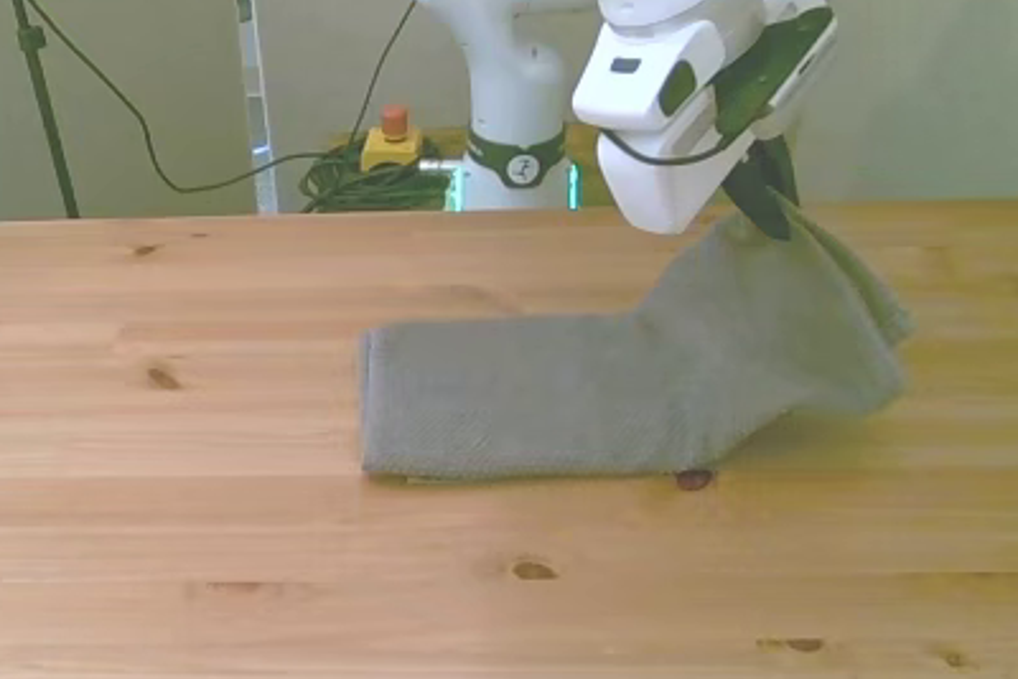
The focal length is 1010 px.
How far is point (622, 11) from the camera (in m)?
0.584
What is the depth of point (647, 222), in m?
0.628
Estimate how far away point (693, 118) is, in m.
0.617
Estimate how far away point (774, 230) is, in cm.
70.6
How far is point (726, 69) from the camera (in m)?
0.605
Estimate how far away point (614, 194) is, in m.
0.633
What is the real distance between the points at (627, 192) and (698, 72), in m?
0.082
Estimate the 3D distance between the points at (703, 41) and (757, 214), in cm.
17.4
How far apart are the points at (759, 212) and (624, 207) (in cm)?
12.3
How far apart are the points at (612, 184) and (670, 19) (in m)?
0.106
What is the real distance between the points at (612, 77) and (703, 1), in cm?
6.6
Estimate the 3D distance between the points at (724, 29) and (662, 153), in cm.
7.7
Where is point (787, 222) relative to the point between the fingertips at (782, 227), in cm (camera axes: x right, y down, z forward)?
-0.3, -0.3, -1.6
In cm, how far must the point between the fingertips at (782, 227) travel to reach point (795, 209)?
1.8
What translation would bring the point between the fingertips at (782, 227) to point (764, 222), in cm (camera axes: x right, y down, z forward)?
-1.8, -0.3, -1.3
